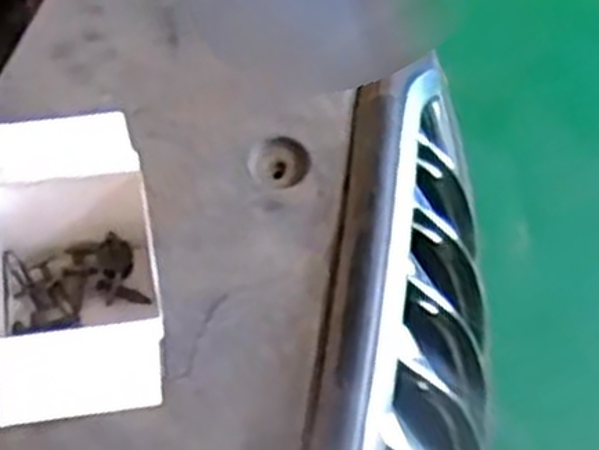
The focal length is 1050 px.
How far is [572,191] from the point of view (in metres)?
1.476

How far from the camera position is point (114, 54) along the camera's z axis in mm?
567

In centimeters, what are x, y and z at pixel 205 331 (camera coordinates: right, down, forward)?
(-4.5, 5.1, 50.4)

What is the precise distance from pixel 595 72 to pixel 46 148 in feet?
4.035

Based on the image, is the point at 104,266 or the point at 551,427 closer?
the point at 104,266

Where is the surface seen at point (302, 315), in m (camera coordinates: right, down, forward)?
(0.001, 0.044, 0.514)

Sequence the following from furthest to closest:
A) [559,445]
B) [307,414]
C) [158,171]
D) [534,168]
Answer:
[534,168]
[559,445]
[158,171]
[307,414]

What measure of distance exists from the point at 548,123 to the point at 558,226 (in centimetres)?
15.3

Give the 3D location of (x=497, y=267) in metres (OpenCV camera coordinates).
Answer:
(0.264, 0.057, 1.406)

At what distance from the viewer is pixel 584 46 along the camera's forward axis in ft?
5.087

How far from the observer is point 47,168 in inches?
17.72

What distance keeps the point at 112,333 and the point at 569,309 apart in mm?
1081

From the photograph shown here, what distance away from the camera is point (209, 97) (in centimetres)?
56.0

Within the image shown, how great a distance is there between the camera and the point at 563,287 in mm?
1418

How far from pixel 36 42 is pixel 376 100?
0.188 meters

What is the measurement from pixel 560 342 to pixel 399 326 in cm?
89.8

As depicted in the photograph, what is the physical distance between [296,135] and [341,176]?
33mm

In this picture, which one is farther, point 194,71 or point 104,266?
point 194,71

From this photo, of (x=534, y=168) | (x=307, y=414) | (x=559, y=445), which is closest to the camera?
(x=307, y=414)

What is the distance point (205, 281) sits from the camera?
0.510 metres

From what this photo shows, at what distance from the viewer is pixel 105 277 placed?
0.497 m

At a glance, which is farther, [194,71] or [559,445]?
[559,445]

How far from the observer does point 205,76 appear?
1.854 feet
